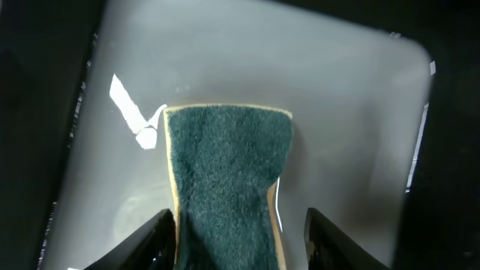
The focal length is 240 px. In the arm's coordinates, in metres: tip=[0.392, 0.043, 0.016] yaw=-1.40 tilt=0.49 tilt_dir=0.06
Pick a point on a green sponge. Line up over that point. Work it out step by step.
Green sponge: at (224, 162)
Where the gripper would land: (238, 221)
Offset right in the image ≈ -0.005 m
Offset up in the image ≈ 0.024 m
Image right, in the arm's axes = (cos(yaw), sin(yaw)) = (cos(-1.40), sin(-1.40)) = (0.170, -0.985)
Image up, in the arm's axes = (-sin(yaw), cos(yaw)) = (0.985, 0.170)
Move = offset right × image right + offset up × image up = -0.005 × (0.170, -0.985) + 0.024 × (0.985, 0.170) = (0.023, 0.009) m
New position = tip + move = (0.392, 0.043) + (0.023, 0.009) = (0.415, 0.052) m
Length of the move = √(0.023² + 0.009²) = 0.025 m
Lined up already (within 0.02 m)? 0.025 ≥ 0.02, so no
